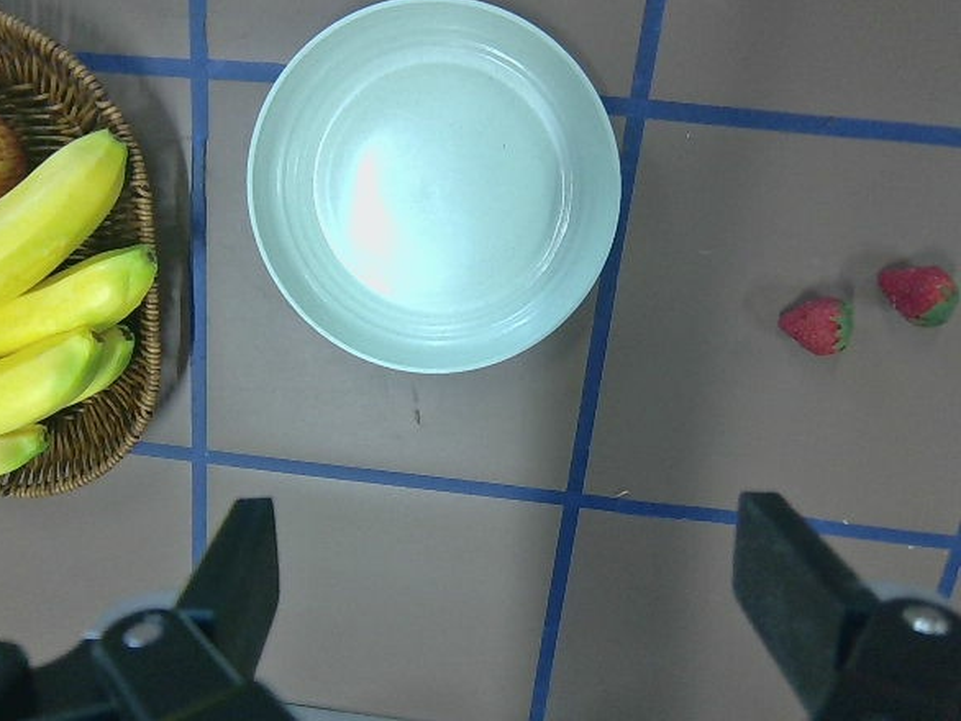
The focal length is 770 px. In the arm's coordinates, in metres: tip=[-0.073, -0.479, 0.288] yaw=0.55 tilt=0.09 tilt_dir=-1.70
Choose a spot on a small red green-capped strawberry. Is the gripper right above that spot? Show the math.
Small red green-capped strawberry: at (922, 294)
Spot straight below the gripper: (508, 256)
Error right in the picture: about 0.216 m
Error up in the picture: about -0.017 m
Picture right, in the arm's axes = (cos(yaw), sin(yaw)) = (cos(0.55), sin(0.55)) = (0.853, 0.523)
Picture up, in the arm's axes = (-sin(yaw), cos(yaw)) = (-0.523, 0.853)
Move = error right * picture right + error up * picture up = 0.216 * (0.853, 0.523) + (-0.017) * (-0.523, 0.853) = (0.193, 0.098) m
New position = tip + move = (-0.073, -0.479) + (0.193, 0.098) = (0.120, -0.381) m
Distance to move = sqrt(0.193^2 + 0.098^2) = 0.216 m
Lined up (within 0.02 m)? 0.216 >= 0.02, so no
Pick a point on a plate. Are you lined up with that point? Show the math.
Plate: at (433, 184)
Spot straight below the gripper: (508, 256)
Error right in the picture: about -0.042 m
Error up in the picture: about 0.041 m
Picture right, in the arm's axes = (cos(yaw), sin(yaw)) = (cos(0.55), sin(0.55)) = (0.853, 0.523)
Picture up, in the arm's axes = (-sin(yaw), cos(yaw)) = (-0.523, 0.853)
Move = error right * picture right + error up * picture up = -0.042 * (0.853, 0.523) + 0.041 * (-0.523, 0.853) = (-0.057, 0.013) m
New position = tip + move = (-0.073, -0.479) + (-0.057, 0.013) = (-0.130, -0.466) m
Distance to move = sqrt((-0.057)^2 + 0.013^2) = 0.058 m
Lined up (within 0.02 m)? 0.058 >= 0.02, so no
